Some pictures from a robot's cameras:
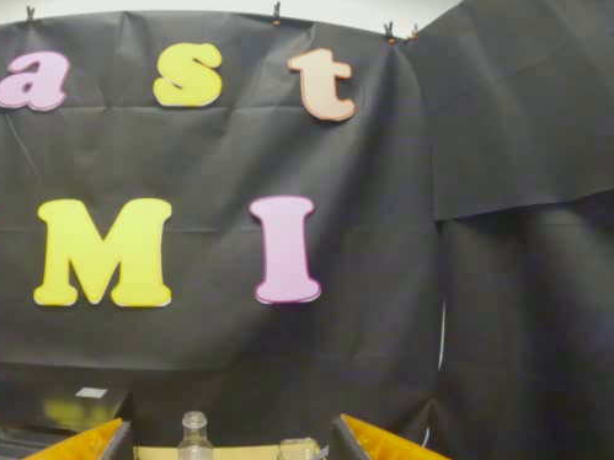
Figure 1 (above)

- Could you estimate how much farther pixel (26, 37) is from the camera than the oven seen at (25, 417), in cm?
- 45 cm
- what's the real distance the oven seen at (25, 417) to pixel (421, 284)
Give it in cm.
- 104 cm
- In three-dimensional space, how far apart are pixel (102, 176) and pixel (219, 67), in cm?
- 51 cm
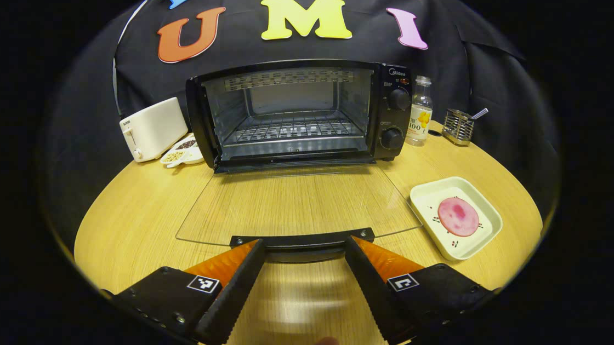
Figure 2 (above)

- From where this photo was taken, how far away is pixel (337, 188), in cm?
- 26 cm
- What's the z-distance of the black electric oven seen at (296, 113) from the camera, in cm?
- 43 cm
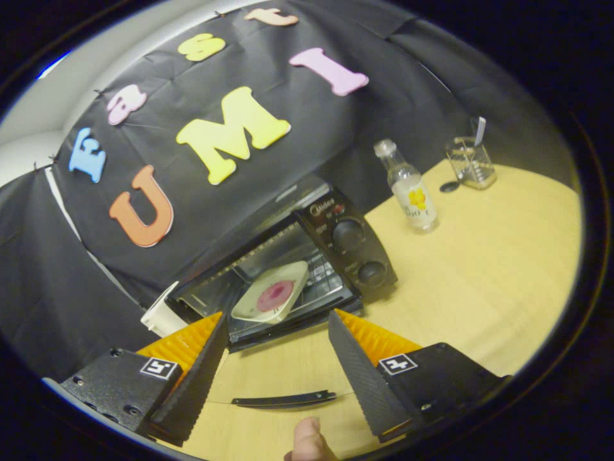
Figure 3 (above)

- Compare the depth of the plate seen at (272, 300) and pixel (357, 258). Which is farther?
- The plate seen at (272, 300)
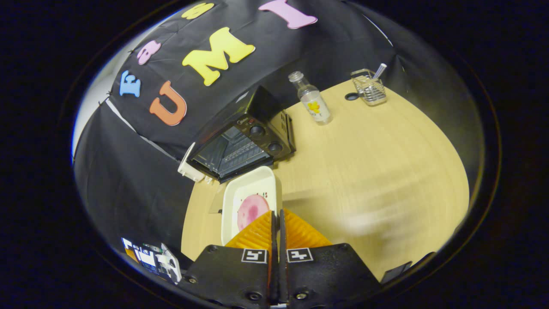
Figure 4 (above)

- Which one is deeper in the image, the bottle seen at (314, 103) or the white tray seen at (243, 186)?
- The bottle
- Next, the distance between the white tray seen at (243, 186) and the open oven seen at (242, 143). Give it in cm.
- 35 cm
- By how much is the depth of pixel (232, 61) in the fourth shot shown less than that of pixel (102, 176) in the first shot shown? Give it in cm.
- 42 cm
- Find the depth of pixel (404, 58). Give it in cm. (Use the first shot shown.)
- 127 cm
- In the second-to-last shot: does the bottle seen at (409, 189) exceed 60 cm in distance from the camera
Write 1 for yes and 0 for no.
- 0
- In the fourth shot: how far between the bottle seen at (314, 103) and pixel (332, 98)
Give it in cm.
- 20 cm
